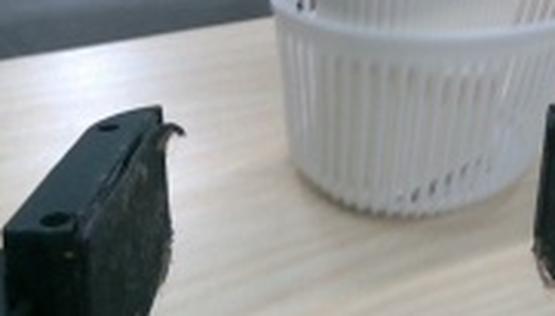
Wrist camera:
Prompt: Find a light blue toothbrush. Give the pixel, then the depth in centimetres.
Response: can't see any light blue toothbrush

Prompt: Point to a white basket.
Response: column 421, row 105

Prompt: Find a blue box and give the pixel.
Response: not in frame

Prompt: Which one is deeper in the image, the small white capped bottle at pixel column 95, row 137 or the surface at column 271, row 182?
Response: not in frame

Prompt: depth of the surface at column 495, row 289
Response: roughly 27.5 cm

